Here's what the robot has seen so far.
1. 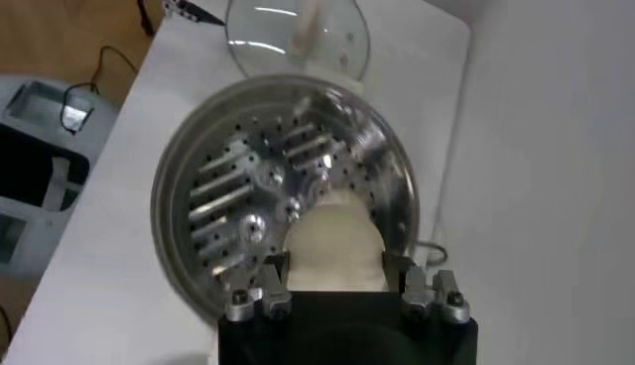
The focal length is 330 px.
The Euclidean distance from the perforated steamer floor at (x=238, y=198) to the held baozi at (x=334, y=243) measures 22.4 centimeters.
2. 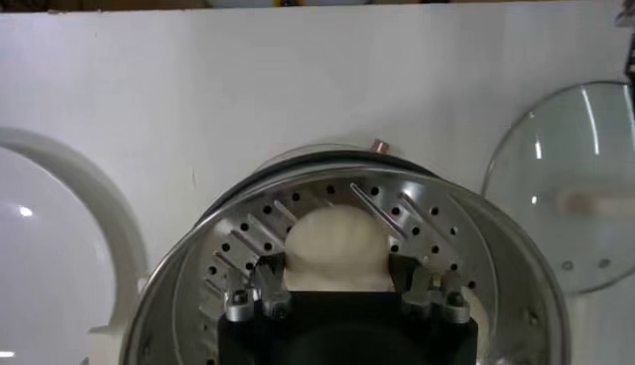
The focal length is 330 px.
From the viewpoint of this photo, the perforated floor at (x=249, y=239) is 26.0 centimeters away.
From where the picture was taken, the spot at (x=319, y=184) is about 25.6 centimeters away.
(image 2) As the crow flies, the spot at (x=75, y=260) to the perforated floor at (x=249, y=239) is 28.3 centimeters.
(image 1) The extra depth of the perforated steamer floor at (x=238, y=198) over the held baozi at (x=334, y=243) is 19.3 centimeters.
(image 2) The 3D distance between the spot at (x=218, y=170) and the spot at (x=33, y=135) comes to 21.2 centimeters.
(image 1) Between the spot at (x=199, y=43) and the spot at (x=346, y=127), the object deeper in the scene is the spot at (x=199, y=43).
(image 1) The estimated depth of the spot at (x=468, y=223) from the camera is 55.8 centimeters.
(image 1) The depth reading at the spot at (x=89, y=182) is 50.5 centimeters.
